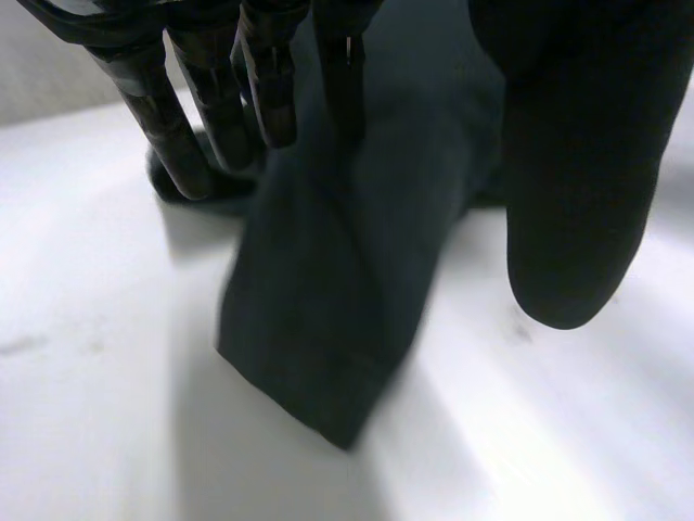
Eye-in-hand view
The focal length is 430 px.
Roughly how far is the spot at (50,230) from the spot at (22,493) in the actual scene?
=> Best guess: 0.245 meters.
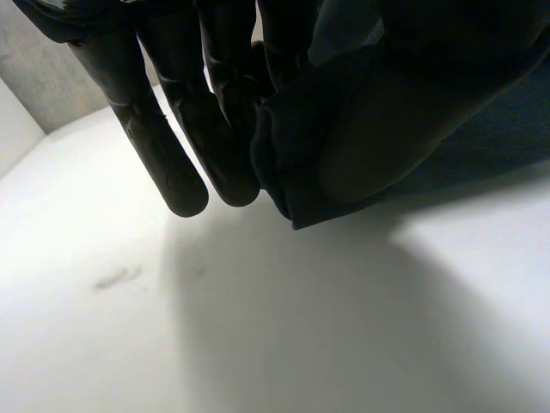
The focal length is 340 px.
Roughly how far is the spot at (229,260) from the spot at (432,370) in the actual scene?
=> Best guess: 0.091 meters.
